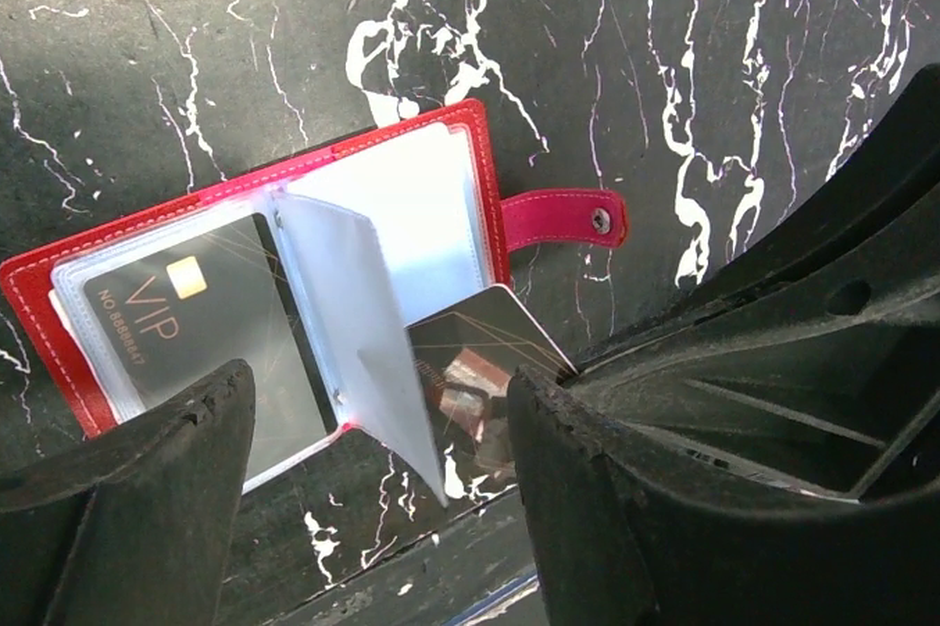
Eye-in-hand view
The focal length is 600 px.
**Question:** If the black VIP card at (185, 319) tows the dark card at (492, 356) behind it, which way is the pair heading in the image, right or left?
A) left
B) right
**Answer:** A

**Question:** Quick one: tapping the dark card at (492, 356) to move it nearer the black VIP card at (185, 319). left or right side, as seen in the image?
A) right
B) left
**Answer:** A

